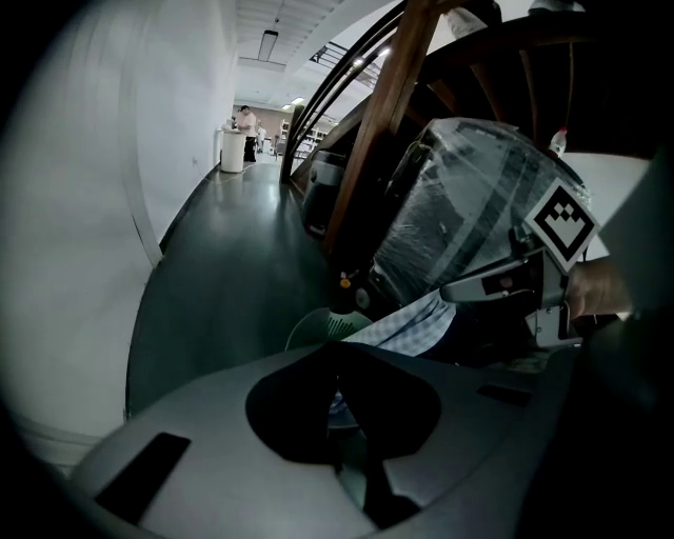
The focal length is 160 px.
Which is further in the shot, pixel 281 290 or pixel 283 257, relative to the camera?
pixel 283 257

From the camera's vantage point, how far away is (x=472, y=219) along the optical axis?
402mm

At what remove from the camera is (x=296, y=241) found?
1266 millimetres

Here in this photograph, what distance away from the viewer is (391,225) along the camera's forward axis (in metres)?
0.69

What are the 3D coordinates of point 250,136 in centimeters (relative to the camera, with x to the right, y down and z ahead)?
(-214.6, -334.4, 313.1)

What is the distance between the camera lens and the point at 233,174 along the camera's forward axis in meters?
2.27

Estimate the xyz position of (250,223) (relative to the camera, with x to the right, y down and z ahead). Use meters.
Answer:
(-0.731, -0.371, 1.277)

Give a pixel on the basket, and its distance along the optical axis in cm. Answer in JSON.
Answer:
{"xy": [317, 330], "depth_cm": 56.9}

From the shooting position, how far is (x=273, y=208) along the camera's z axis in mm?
1611

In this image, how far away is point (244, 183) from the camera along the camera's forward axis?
6.611ft

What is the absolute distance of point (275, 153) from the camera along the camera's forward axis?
184.16 inches

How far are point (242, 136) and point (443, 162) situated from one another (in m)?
3.12

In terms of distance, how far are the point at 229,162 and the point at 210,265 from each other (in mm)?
2505

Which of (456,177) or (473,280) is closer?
(473,280)

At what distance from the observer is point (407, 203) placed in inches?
23.81

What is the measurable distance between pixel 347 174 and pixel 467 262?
81.2cm

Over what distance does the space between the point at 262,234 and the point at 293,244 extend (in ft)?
0.88

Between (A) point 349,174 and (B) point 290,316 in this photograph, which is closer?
(B) point 290,316
